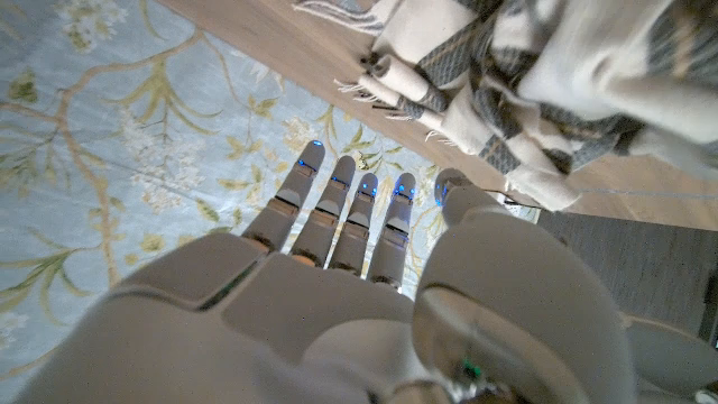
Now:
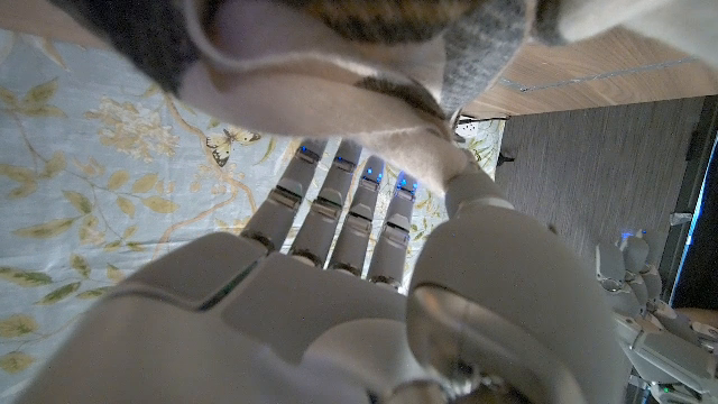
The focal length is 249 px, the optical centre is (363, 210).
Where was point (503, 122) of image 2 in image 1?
[538, 213]
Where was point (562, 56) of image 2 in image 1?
[606, 170]
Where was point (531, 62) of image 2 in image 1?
[583, 169]
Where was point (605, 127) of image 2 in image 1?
[625, 250]
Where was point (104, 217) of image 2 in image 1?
[264, 188]
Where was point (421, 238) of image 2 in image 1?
hidden
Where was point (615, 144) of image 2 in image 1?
[634, 268]
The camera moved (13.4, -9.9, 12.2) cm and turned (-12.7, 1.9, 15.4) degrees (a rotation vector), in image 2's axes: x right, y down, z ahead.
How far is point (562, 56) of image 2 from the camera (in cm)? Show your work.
Match in image 1: (606, 170)
Lens distortion: small, but non-square pixels can throw off triangulation
Depth by eye ≈ 27.7 cm
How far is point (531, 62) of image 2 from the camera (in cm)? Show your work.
Match in image 1: (583, 169)
Lens distortion: small, but non-square pixels can throw off triangulation
Depth by eye ≈ 29.7 cm
